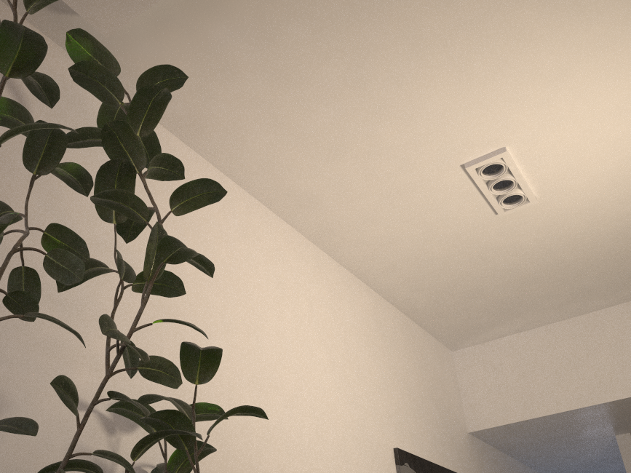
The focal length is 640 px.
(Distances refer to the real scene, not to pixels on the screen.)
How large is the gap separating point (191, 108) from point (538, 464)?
6.03 metres

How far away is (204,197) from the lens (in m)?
2.10

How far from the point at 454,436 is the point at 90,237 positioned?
4.04m

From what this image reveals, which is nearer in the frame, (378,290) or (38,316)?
(38,316)

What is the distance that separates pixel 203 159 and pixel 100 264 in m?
1.70

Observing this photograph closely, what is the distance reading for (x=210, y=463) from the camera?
2822mm

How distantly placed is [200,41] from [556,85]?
1831 millimetres

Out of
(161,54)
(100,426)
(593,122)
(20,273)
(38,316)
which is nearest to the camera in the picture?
(38,316)

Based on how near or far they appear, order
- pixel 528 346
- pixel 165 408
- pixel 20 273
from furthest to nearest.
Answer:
1. pixel 528 346
2. pixel 165 408
3. pixel 20 273

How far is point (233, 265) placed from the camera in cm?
357

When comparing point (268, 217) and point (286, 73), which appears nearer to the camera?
point (286, 73)

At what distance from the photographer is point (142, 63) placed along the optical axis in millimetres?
3099

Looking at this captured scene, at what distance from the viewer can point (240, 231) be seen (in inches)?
148

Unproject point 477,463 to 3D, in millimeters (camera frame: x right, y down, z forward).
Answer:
(1496, 2104, 5876)

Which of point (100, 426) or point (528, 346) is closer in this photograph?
point (100, 426)

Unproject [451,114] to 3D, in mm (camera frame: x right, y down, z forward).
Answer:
(736, -657, 3554)

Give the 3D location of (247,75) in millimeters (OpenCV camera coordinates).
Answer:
(-333, -788, 3210)

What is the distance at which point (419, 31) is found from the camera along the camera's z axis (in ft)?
10.1

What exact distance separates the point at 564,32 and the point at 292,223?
1970 millimetres

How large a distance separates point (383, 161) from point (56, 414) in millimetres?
2337

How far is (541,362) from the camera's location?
5881 mm

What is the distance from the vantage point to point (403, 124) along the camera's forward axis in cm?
359

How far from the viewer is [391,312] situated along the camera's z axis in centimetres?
535
